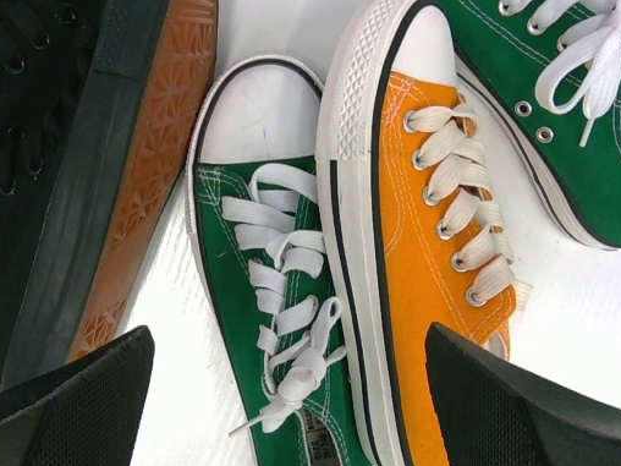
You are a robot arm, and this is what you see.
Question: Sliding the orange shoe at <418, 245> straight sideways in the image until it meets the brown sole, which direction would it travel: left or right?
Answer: Left.

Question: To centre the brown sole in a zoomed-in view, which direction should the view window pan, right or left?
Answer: Left.

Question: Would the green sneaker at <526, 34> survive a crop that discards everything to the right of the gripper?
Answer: No.

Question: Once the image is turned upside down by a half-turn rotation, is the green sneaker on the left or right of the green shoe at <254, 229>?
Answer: Left.

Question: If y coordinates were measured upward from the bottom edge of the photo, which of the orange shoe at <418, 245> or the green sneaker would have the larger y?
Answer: The green sneaker.

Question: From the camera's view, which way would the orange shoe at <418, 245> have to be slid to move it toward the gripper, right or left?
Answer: Left.

